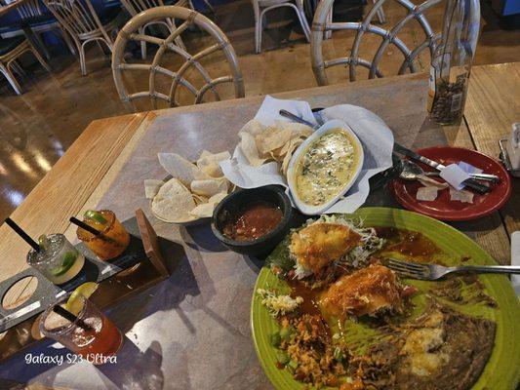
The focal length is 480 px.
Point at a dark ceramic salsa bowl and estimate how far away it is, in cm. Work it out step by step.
Position in the image: (239, 206)
Opposite edges: (214, 233), (290, 204)
Apparent size = √((290 - 214)² + (233 - 204)²) = 81 px
Actual size ≈ 12.5 cm
Depth = focal length · actual size / apparent size = 480 · 12.5 / 81 = 74.1 cm
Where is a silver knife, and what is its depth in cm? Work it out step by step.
Position in the image: (442, 166)
Opposite edges: (394, 148), (500, 180)
Apparent size = √((500 - 394)² + (180 - 148)²) = 111 px
Actual size ≈ 16.2 cm
Depth = focal length · actual size / apparent size = 480 · 16.2 / 111 = 70.1 cm
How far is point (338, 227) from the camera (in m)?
0.675
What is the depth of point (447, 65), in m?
0.842
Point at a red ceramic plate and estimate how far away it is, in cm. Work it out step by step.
Position in the image: (443, 198)
Opposite edges: (392, 191), (510, 182)
Apparent size = √((510 - 392)² + (191 - 182)²) = 118 px
Actual size ≈ 17.5 cm
Depth = focal length · actual size / apparent size = 480 · 17.5 / 118 = 71.2 cm
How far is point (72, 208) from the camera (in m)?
0.926
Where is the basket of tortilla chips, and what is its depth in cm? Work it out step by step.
Position in the image: (187, 188)
Opposite edges: (151, 210), (230, 156)
Apparent size = √((230 - 151)² + (210 - 156)²) = 96 px
Actual size ≈ 16.1 cm
Depth = focal length · actual size / apparent size = 480 · 16.1 / 96 = 80.5 cm
